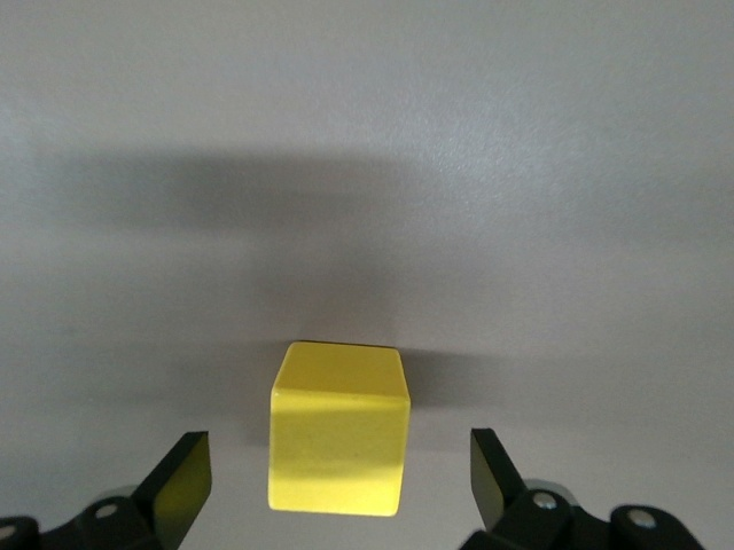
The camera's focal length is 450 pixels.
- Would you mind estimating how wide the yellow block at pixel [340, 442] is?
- 4.9 centimeters.
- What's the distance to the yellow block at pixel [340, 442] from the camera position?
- 16.0 centimeters.
